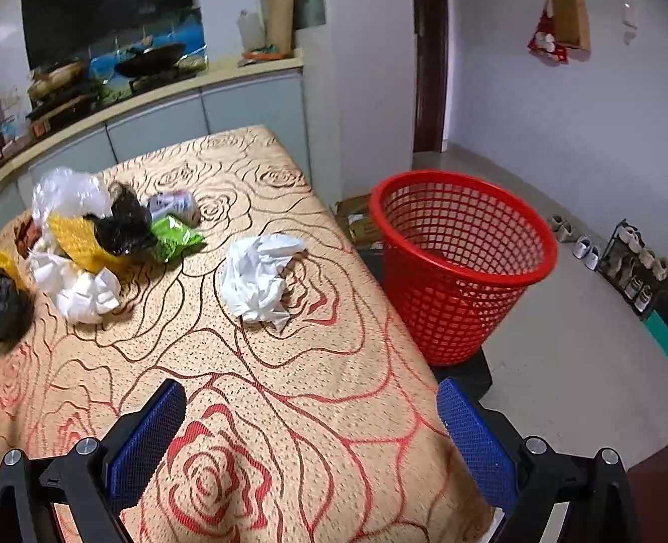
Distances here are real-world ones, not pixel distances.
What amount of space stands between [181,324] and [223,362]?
4.7cm

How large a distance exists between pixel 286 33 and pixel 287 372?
121.6 centimetres

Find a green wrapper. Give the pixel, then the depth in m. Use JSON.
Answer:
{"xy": [173, 238], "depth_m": 0.241}

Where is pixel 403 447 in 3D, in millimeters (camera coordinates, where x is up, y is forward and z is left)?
(-84, 130, -35)

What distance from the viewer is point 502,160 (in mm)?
1864

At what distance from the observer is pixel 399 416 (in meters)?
0.143

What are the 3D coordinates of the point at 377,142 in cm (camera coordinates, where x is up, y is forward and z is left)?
(46.3, 103.9, -15.9)

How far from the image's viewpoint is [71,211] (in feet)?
0.682

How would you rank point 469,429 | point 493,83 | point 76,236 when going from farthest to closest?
point 493,83 > point 76,236 > point 469,429

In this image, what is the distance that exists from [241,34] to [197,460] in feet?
5.710

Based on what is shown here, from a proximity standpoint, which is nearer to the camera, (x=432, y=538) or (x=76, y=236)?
(x=432, y=538)

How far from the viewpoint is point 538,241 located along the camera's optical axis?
0.290m

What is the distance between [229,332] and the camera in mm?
185

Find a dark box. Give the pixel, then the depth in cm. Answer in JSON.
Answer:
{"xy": [474, 363], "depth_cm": 36.9}

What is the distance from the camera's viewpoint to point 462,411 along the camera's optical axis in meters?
0.090

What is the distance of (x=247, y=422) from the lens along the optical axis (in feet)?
0.464

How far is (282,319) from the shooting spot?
185 millimetres

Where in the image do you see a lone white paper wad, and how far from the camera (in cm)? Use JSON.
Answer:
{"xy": [258, 277], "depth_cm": 18.5}

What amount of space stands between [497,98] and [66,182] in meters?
2.280

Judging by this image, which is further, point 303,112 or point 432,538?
point 303,112

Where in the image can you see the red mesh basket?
(459, 262)
